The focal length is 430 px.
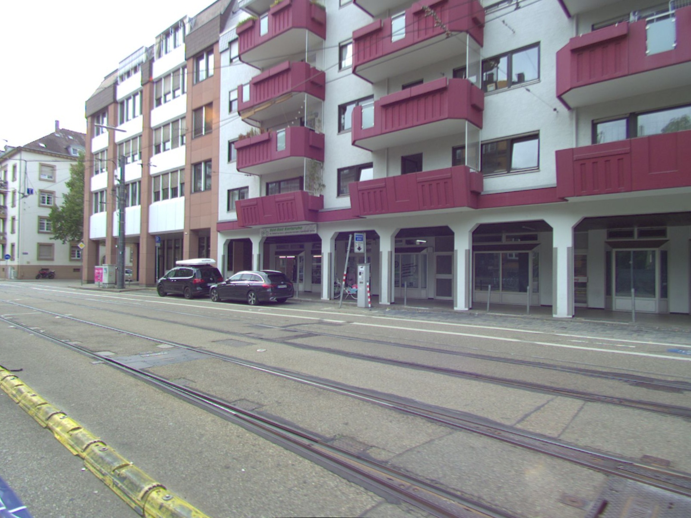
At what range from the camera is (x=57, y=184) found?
5204 cm

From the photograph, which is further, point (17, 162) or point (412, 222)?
point (17, 162)

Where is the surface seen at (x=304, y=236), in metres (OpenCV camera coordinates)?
(-2.04, -1.06, 21.17)

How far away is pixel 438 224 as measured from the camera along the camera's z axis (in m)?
15.9

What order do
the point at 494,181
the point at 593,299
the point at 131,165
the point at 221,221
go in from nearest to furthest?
the point at 494,181, the point at 593,299, the point at 221,221, the point at 131,165

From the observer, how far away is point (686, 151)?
10493 millimetres

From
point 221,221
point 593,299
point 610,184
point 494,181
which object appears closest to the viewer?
point 610,184

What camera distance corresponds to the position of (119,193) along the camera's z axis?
2916 centimetres

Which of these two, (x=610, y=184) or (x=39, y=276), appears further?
(x=39, y=276)

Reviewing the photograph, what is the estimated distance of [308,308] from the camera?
16892 millimetres

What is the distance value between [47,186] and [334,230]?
1924 inches

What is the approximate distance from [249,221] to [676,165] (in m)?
16.1

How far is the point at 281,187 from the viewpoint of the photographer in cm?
2199

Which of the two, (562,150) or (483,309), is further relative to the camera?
(483,309)

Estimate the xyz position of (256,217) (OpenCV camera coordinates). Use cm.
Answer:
(-425, -194, 2036)

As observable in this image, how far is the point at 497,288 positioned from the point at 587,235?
3.83m

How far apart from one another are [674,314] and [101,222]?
37.6 metres

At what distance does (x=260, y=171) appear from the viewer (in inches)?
843

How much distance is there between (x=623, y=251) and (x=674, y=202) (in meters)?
4.21

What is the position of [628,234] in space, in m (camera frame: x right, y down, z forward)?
(9.97, -0.84, 15.75)

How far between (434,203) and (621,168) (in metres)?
5.21

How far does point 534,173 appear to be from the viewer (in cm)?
1389

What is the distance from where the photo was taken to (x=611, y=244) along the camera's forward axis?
52.0 ft
